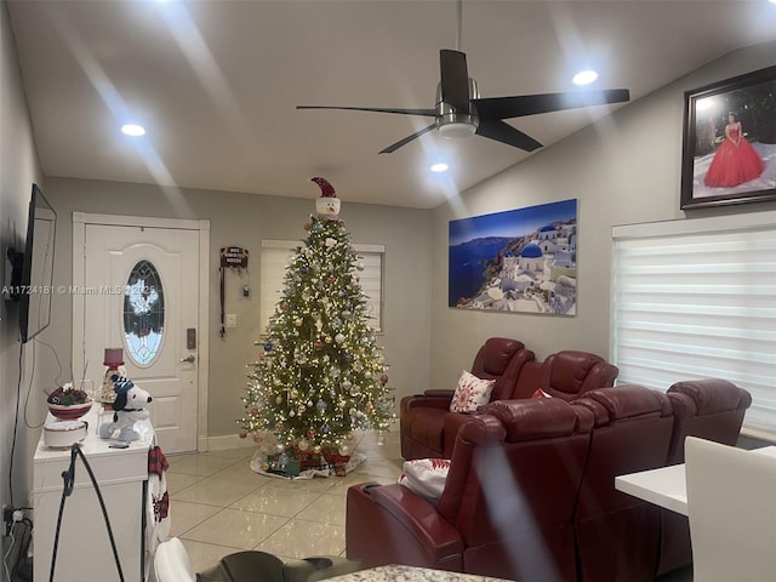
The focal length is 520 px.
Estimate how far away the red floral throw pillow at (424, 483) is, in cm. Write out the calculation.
Edge pixels: (398, 480), (446, 480)
Actual size ≈ 21.1 cm
Size in pixels = 446 − 398 = 48 px
Distance from the camera = focal length × actual size ÷ size in pixels = 520 × 21.1 ÷ 48 = 228.6 cm
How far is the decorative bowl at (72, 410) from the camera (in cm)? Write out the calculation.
Edge pixels: (48, 410), (91, 407)
Actual size ≈ 18.8 cm
Size in pixels = √((91 − 48)² + (410 − 407)²) = 43 px
Distance from the camera = focal length × actual size ÷ size in pixels = 520 × 18.8 ÷ 43 = 227.3 cm
